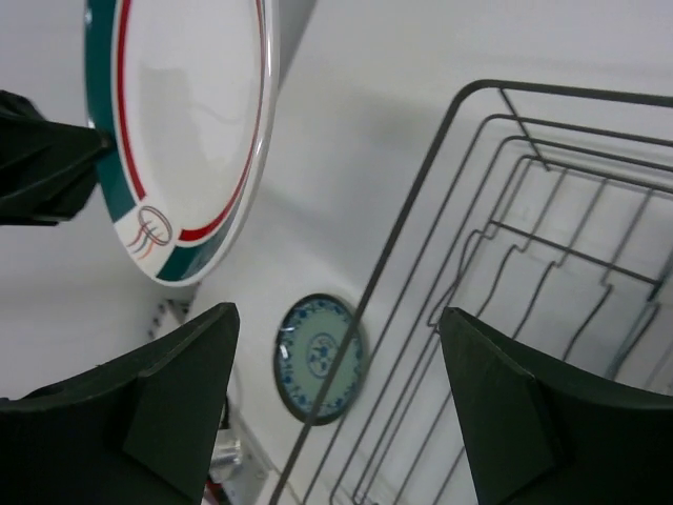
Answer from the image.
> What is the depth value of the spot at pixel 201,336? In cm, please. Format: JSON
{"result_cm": 11.3}
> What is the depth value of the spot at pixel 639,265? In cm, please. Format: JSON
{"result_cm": 29.6}
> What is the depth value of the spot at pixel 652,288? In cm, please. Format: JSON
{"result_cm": 28.8}
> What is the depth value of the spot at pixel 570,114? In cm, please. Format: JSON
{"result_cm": 35.2}
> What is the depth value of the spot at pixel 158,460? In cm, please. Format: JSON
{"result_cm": 8.7}
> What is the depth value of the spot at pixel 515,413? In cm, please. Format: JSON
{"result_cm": 8.7}
